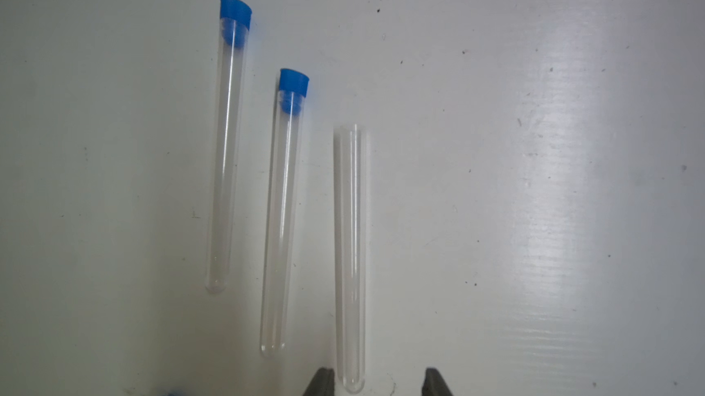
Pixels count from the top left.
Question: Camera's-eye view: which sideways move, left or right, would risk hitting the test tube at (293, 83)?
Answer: left

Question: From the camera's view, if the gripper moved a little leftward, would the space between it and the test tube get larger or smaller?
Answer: smaller

